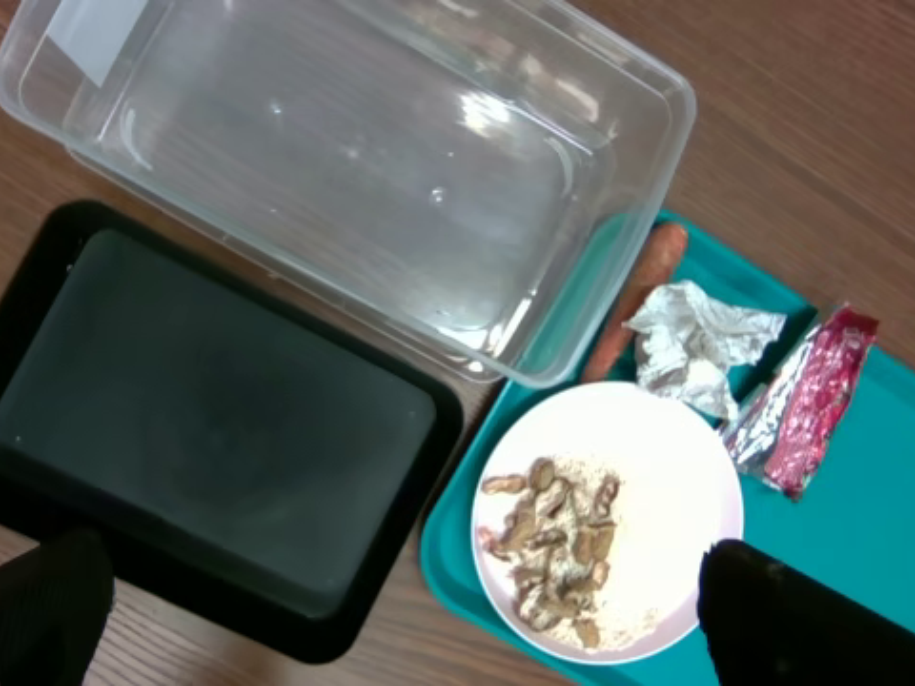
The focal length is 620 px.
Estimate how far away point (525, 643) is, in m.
0.408
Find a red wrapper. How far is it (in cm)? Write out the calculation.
Location: (776, 439)
Opposite edges: (756, 475), (849, 306)
Size in the image = √((849 - 756)² + (475 - 306)²) = 193 px
True size ≈ 12.5 cm
Distance = focal length · true size / size in the image = 620 · 12.5 / 193 = 40.2 cm
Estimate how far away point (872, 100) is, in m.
0.453
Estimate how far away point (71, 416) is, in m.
0.380
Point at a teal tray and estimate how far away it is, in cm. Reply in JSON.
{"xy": [894, 532], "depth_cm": 45.2}
